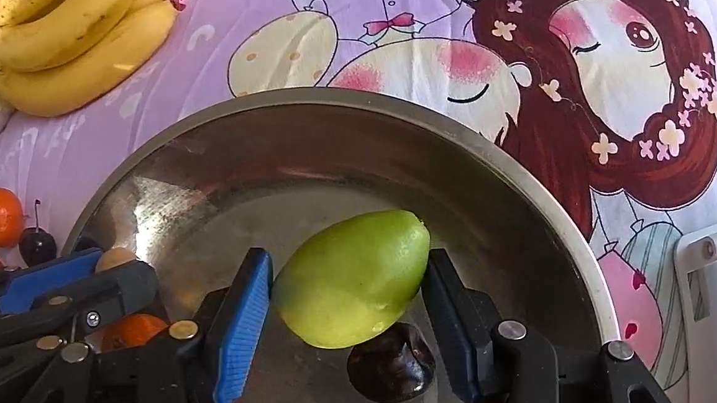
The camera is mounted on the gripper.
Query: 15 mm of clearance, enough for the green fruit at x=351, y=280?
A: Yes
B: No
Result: B
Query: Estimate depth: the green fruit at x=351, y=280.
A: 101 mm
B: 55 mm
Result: A
